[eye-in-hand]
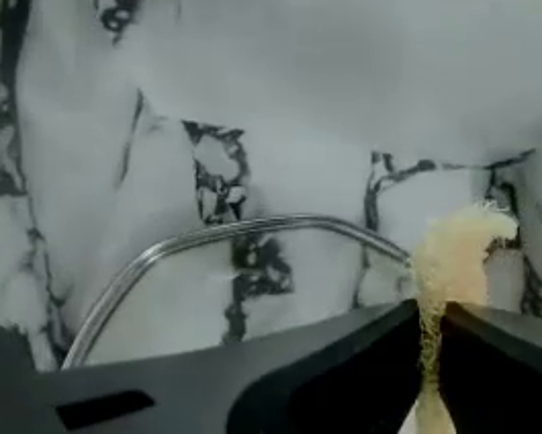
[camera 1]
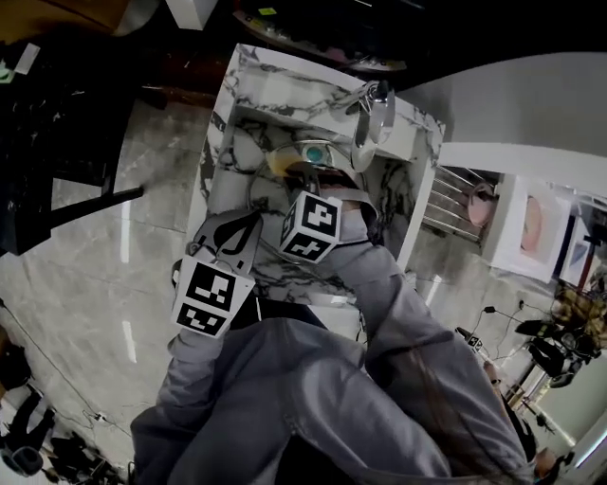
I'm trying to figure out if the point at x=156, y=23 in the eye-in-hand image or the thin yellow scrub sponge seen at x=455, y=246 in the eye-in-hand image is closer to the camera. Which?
The thin yellow scrub sponge seen at x=455, y=246 in the eye-in-hand image
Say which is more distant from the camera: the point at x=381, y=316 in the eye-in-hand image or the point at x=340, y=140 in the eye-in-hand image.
The point at x=340, y=140 in the eye-in-hand image
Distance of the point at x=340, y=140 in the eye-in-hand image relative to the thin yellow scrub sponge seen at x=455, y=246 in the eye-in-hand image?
6.2 inches
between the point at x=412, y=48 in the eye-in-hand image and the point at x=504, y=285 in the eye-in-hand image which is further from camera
The point at x=504, y=285 in the eye-in-hand image
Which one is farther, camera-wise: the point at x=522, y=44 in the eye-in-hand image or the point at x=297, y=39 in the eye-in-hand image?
The point at x=297, y=39 in the eye-in-hand image
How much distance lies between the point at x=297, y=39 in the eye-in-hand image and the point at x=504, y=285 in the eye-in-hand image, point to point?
8.7 inches
